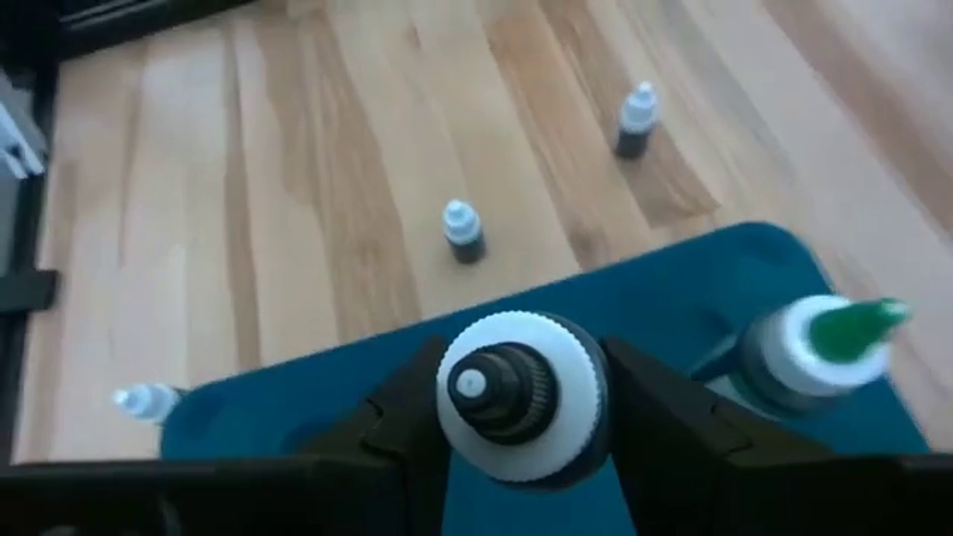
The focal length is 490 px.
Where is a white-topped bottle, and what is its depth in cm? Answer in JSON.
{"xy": [809, 355], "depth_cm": 13.6}
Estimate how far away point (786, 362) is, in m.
0.14
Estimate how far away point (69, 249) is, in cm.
30.9
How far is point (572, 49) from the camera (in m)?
0.32
